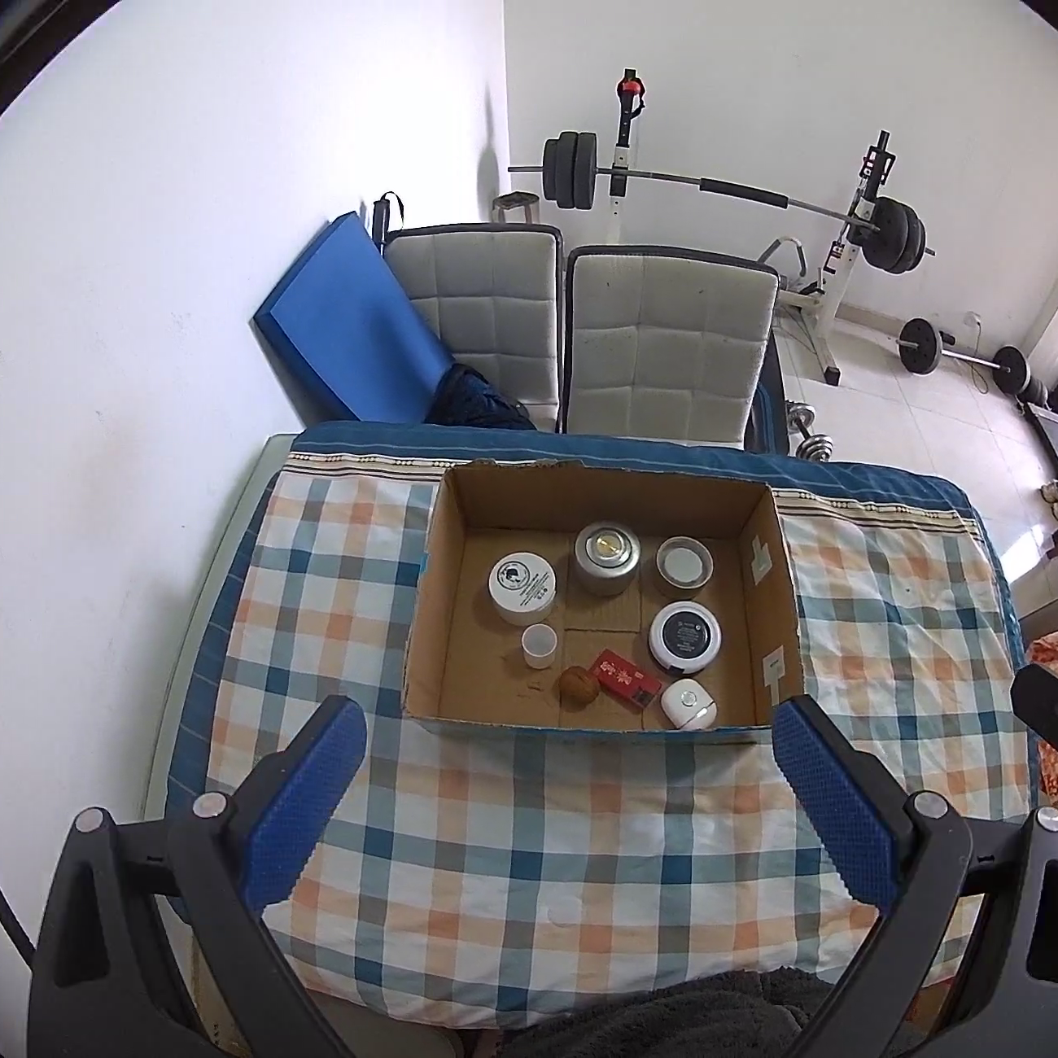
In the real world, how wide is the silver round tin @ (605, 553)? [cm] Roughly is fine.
7 centimeters
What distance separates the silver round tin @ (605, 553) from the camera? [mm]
507 millimeters
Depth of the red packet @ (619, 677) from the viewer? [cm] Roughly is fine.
48 centimeters
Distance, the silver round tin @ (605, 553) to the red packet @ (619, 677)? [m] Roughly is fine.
0.13 meters
